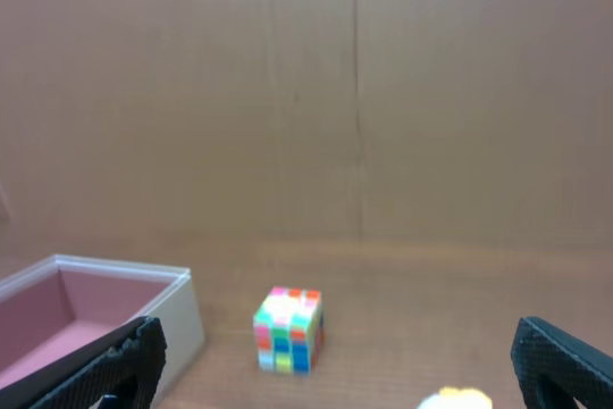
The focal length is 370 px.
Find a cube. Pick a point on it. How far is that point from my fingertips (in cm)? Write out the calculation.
Where the fingertips would meet: at (332, 338), depth ≈ 9.5 cm
Cube: at (287, 317), depth ≈ 36.3 cm
Forward = object depth - fingertip depth = 36.3 - 9.5 = 26.8 cm
Right of the fingertips ≈ -4.5 cm
Down from the fingertips ≈ 7.8 cm
Straight-line distance = sqrt(forward^2 + right^2 + down^2) = sqrt(26.8^2 + (-4.5)^2 + 7.8^2) = 28.3 cm
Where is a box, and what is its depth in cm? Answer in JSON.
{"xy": [56, 306], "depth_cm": 42.8}
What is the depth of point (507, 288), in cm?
48.7
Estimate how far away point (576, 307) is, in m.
0.44
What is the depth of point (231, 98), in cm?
61.7
